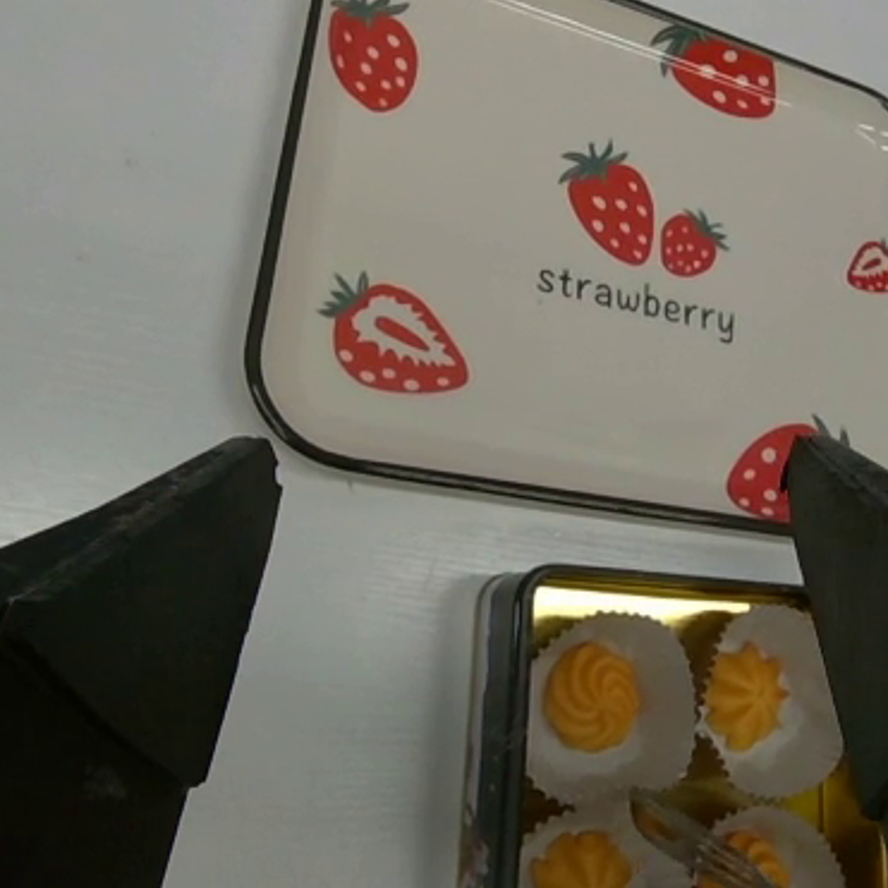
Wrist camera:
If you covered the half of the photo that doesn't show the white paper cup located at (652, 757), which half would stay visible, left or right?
right
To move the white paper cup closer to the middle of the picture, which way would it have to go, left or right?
left
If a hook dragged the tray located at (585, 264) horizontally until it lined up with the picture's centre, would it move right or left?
left
